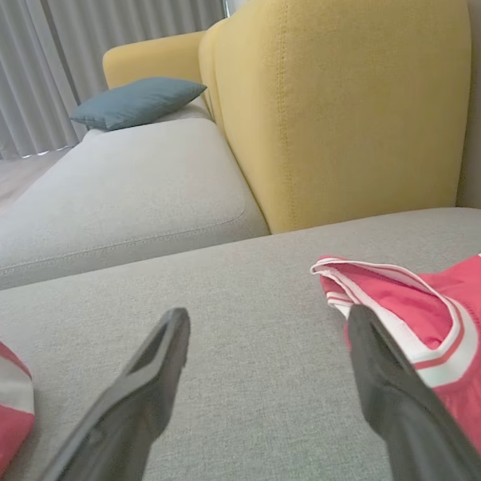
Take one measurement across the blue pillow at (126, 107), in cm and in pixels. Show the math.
Real size ≈ 53.1 cm
Edge pixels: (81, 123), (197, 83)
Size in pixels = √((197 - 81)² + (123 - 83)²) = 123 px
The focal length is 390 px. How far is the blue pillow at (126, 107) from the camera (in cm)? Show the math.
Distance = focal length × real size / size in pixels = 390 × 53.1 / 123 = 168.4 cm
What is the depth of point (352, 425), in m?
0.242
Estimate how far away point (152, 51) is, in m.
2.493
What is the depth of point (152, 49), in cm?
249.5
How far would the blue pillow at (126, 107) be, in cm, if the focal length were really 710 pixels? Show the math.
Distance = focal length × real size / size in pixels = 710 × 53.1 / 123 = 306.5 cm
